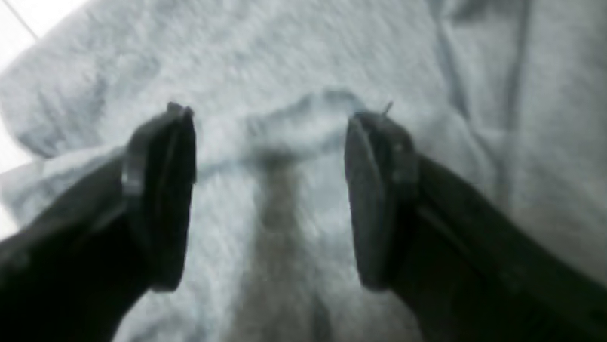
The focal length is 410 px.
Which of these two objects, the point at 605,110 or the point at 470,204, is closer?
the point at 470,204

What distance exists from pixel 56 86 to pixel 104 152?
3.9 centimetres

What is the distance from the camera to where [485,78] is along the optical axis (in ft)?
0.60

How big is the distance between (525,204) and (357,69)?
9.0 centimetres

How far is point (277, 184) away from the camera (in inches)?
7.17

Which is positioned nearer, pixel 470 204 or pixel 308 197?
pixel 470 204

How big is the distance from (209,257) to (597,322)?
148mm

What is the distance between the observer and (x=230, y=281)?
174 millimetres

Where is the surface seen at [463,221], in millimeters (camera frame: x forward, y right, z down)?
(73, 27, 9)

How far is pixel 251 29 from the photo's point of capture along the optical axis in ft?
0.63

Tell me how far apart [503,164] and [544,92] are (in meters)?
0.03

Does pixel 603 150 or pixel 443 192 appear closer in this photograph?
pixel 443 192

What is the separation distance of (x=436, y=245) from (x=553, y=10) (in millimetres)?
157

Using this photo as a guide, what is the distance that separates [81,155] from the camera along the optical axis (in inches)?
7.40

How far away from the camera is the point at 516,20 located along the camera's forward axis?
0.19m

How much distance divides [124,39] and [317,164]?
0.11 meters

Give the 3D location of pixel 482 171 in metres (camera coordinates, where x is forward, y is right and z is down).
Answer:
(0.177, 0.075, 0.000)

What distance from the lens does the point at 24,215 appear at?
183mm

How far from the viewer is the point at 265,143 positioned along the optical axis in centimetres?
18.3

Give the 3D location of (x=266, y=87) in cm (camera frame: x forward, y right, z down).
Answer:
(18.6, -1.7, -3.8)

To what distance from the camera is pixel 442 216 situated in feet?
0.25
